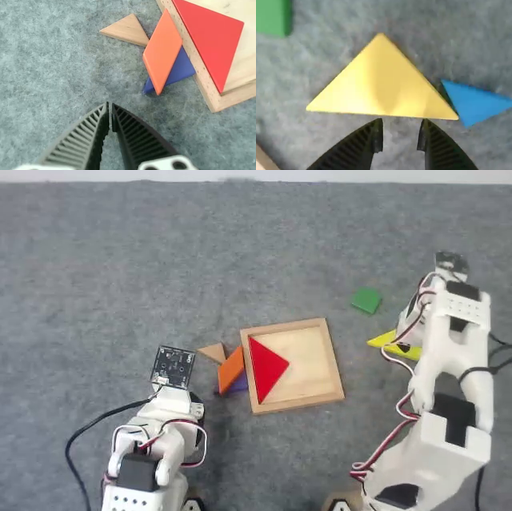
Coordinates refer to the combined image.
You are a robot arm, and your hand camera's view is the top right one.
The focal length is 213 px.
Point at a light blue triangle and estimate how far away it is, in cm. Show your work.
Location: (475, 102)
Edges: (471, 125), (480, 89)
Size in pixels = √((480 - 471)² + (125 - 89)²) = 37 px
Physical size ≈ 2.4 cm
Distance = focal length · physical size / size in pixels = 213 · 2.4 / 37 = 13.8 cm
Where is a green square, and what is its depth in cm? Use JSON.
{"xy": [266, 4], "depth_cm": 11.4}
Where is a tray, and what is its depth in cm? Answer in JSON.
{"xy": [259, 166], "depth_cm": 14.8}
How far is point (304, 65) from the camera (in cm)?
13.5
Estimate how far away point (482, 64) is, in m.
0.128
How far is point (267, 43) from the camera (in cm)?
13.1
